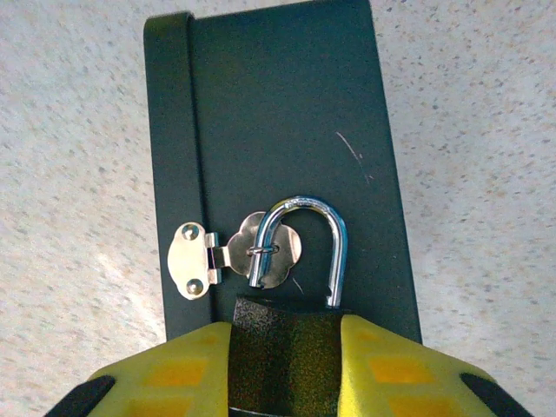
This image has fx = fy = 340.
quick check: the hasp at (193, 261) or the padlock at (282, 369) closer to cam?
padlock
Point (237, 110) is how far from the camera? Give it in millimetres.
114
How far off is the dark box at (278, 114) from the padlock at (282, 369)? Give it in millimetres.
77
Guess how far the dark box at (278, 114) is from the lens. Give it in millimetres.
113
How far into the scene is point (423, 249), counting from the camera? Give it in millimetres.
219
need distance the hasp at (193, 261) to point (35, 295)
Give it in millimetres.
207
